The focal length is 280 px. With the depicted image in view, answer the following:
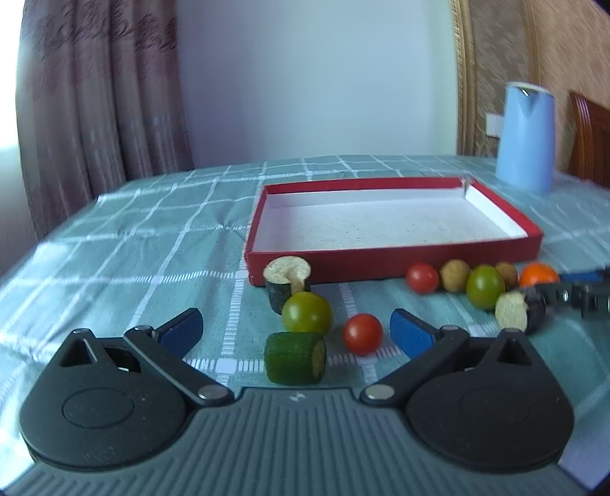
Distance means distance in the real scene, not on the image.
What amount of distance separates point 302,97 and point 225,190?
0.812 meters

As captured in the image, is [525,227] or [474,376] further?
[525,227]

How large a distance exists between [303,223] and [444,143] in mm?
1004

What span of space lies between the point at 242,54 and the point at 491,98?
3.458 ft

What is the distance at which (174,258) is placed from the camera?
0.954ft

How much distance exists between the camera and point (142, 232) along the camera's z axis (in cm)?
35.9

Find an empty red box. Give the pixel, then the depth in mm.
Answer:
(392, 263), 228 mm

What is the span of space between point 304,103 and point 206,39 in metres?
0.570

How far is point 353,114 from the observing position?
3.549 feet

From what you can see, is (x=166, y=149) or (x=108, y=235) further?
(x=166, y=149)

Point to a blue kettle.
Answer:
(527, 137)

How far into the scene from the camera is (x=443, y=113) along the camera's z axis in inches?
38.61

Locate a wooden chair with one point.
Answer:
(591, 140)

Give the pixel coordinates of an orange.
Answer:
[539, 274]

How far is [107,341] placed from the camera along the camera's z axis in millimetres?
81

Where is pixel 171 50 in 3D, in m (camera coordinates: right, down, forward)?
(-0.598, -0.908, 1.025)

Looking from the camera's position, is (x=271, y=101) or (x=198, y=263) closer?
(x=198, y=263)

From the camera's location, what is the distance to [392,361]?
0.163 meters

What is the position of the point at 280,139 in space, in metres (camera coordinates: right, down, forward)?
(-0.075, -0.448, 1.196)

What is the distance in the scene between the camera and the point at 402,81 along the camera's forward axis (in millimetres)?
968

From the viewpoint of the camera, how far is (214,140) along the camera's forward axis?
4.094 ft
